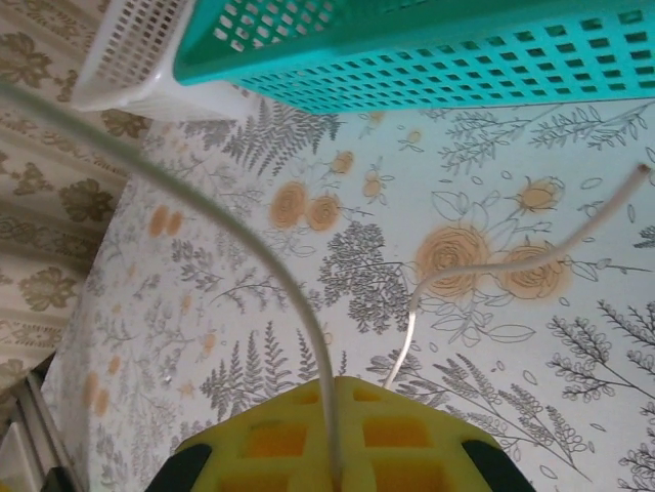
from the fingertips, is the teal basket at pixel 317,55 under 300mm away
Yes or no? yes
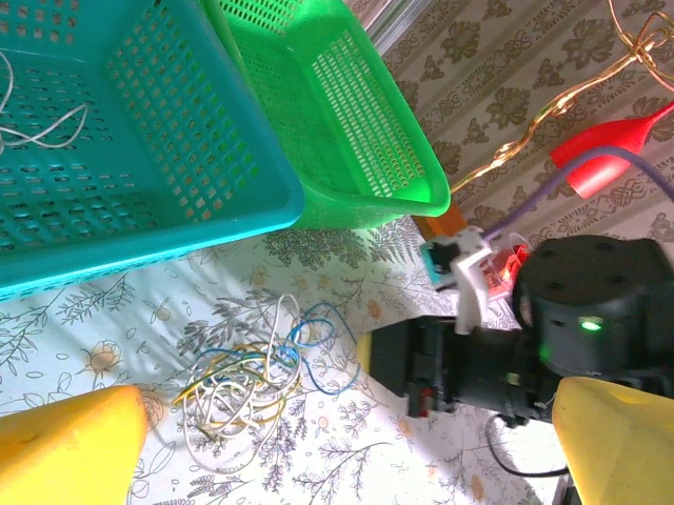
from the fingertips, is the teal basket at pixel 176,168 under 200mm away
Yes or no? no
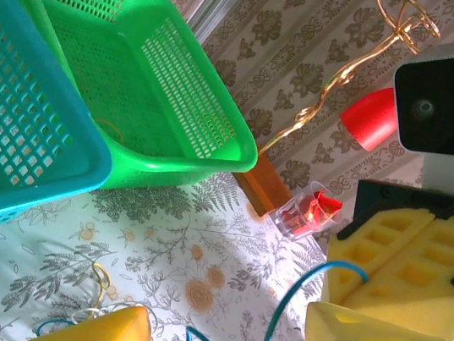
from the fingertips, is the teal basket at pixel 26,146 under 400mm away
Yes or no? yes
